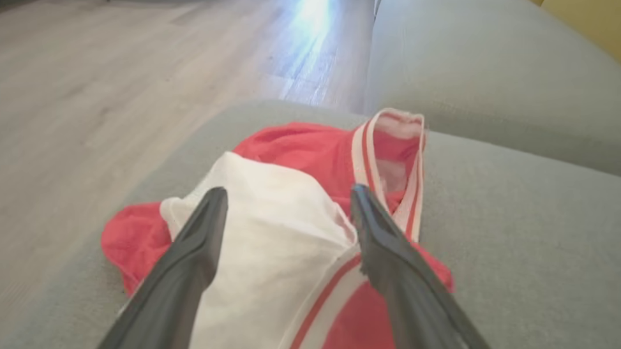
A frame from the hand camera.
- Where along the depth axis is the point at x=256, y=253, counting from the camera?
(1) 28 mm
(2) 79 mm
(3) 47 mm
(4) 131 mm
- (4)
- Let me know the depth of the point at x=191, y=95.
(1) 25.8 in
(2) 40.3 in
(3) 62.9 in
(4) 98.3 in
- (2)
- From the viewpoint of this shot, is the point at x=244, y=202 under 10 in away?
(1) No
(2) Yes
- (2)
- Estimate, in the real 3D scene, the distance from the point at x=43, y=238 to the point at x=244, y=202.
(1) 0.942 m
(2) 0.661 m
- (2)
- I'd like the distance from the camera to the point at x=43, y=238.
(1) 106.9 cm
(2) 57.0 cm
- (2)
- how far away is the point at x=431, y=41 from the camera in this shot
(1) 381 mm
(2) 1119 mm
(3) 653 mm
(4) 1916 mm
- (3)
